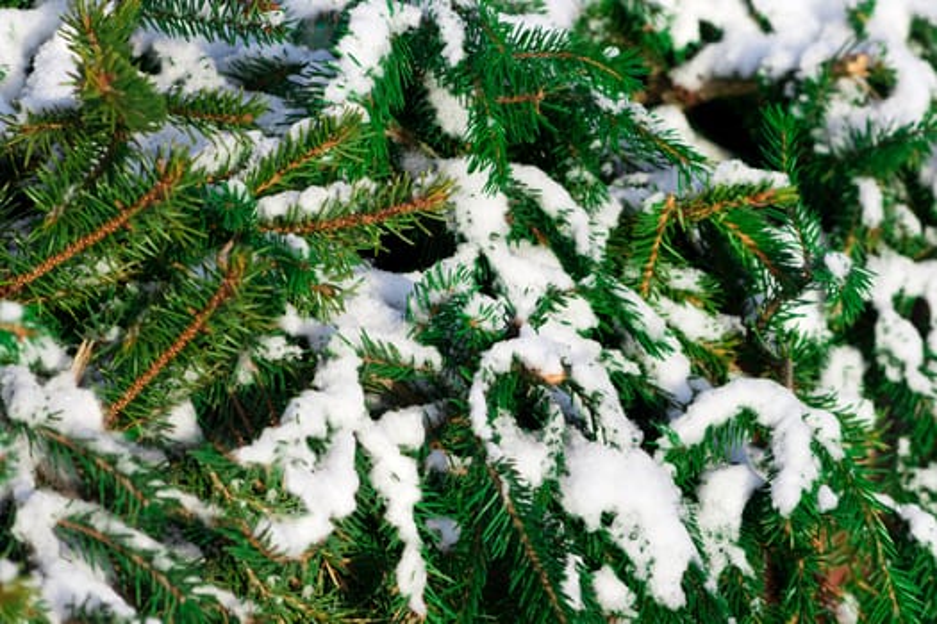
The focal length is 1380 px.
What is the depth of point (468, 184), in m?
1.041
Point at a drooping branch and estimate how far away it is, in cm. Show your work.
Pixel: (181, 339)
Edge pixels: (106, 423), (245, 259)
Apparent size = √((245 - 106)² + (423 - 259)²) = 215 px
True size ≈ 13.0 cm
Depth = focal length × true size / apparent size = 1380 × 13.0 / 215 = 83.4 cm
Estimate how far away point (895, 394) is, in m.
1.217
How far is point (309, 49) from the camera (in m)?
1.096
